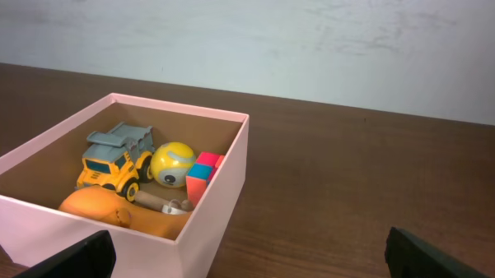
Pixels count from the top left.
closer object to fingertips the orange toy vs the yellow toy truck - The orange toy.
